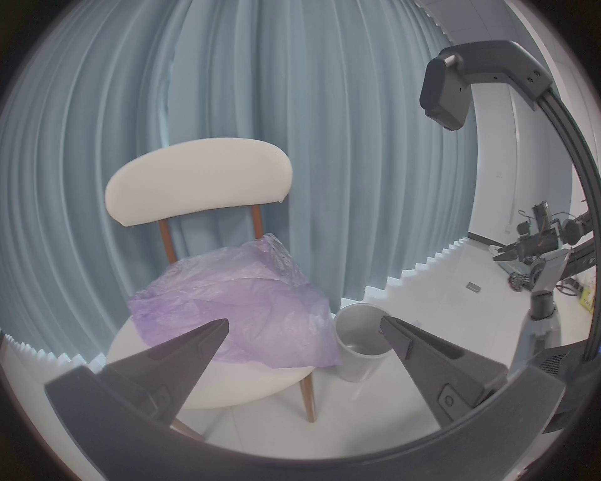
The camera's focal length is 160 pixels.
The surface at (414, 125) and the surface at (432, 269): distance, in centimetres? 109.2 cm.
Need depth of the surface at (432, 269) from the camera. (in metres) 1.108 m.
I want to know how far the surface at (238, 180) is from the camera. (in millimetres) 387 mm.
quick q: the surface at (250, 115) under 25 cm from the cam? No.
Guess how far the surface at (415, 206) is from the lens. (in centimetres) 83.8 cm.
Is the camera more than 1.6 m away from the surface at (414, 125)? No.
